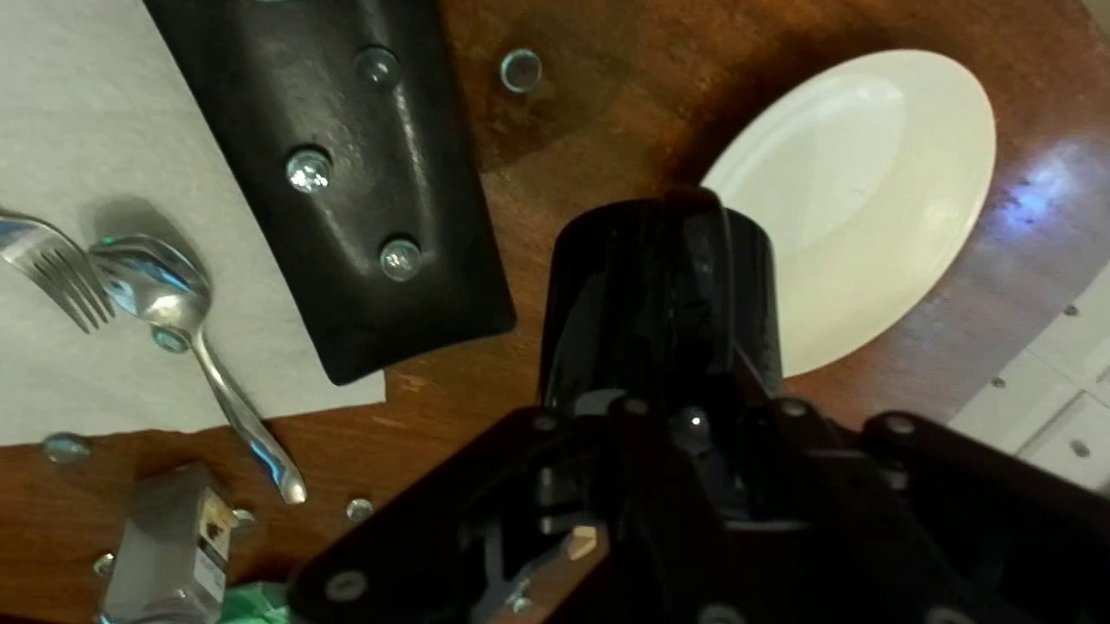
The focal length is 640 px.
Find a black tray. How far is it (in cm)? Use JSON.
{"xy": [348, 217], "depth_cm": 28.3}
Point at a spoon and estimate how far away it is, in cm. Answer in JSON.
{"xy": [160, 290], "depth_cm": 28.3}
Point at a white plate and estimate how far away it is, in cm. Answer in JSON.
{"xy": [855, 212], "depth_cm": 40.4}
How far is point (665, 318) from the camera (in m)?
0.154
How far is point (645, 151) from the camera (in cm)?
34.1
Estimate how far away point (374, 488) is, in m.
0.426
